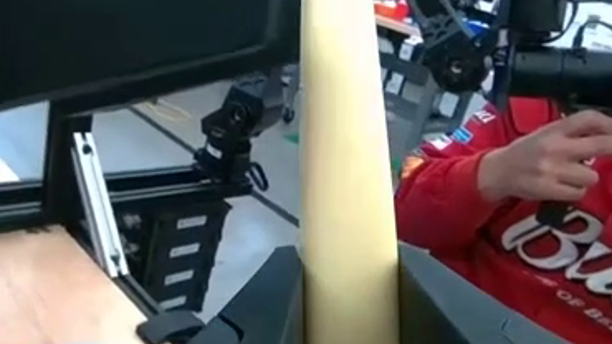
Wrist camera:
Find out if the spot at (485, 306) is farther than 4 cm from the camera Yes
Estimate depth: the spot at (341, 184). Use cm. 10.1 cm
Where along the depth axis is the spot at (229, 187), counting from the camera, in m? 0.739 m
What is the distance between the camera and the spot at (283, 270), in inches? 3.7 in
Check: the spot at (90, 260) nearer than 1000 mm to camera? Yes
